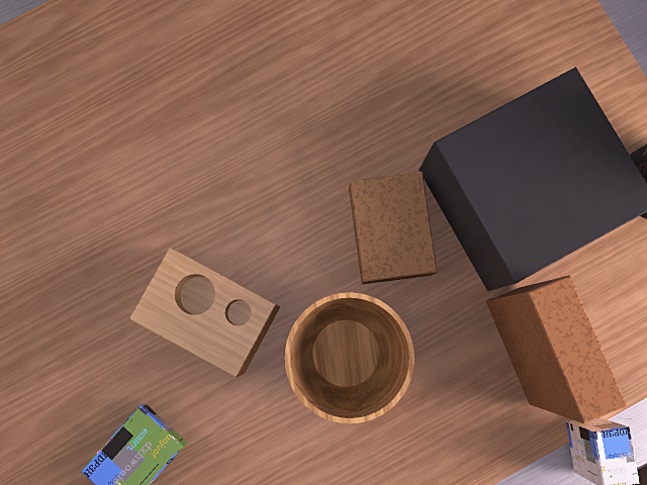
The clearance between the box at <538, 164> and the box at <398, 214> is 0.004 m.
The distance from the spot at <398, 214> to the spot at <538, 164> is 0.094 m.
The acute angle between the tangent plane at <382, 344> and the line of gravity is 16 degrees.
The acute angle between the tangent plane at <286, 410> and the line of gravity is 90 degrees.
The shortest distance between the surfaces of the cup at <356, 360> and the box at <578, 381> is 0.066 m.
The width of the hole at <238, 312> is 0.016 m.
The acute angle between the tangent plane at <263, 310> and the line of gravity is 89 degrees.
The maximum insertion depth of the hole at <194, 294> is 0.018 m.
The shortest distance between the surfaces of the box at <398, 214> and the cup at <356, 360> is 0.016 m.
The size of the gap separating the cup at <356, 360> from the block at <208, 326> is 0.020 m.
